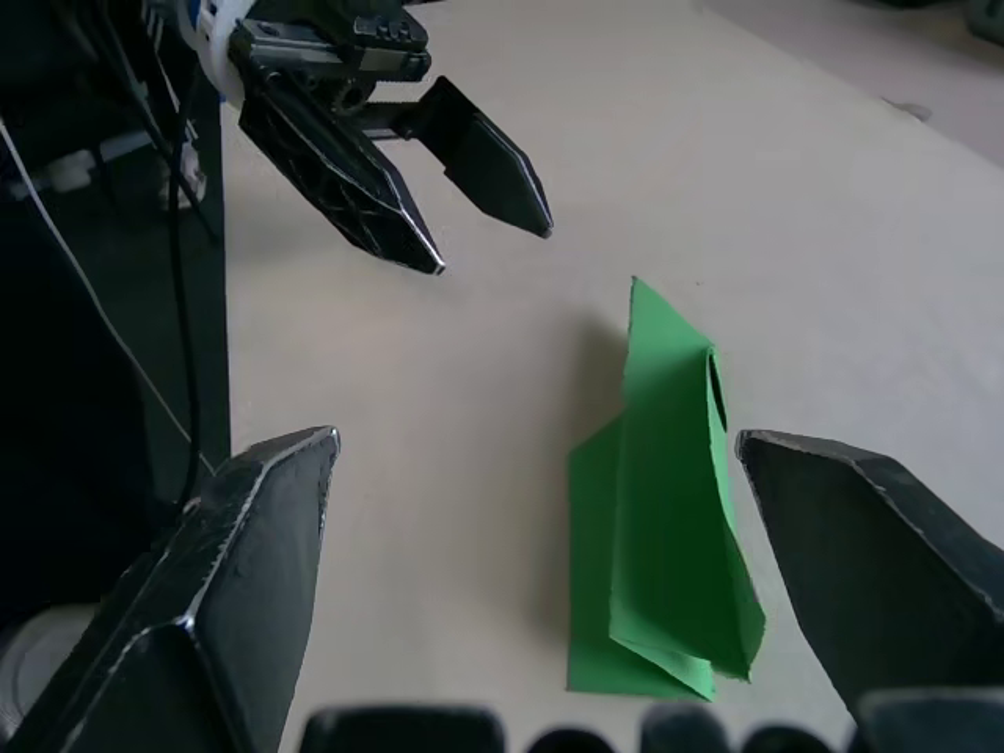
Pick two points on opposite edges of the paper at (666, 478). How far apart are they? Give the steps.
Real span ≈ 12.5 cm
Opposite edges: (665, 697), (668, 306)
Span in the image = √((668 - 665)² + (697 - 306)²) = 391 px
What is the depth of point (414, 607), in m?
0.176
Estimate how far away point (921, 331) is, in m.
0.232
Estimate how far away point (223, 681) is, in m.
0.060
